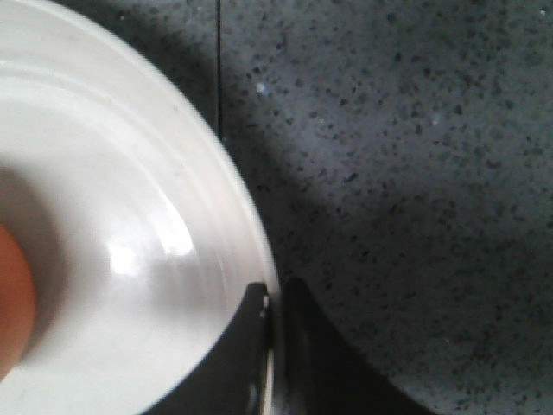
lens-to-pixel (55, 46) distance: 124 mm
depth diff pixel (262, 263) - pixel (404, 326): -21 mm
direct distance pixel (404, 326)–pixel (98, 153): 111 mm
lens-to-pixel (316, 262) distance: 139 mm
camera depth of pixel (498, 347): 135 mm
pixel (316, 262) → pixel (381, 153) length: 40 mm
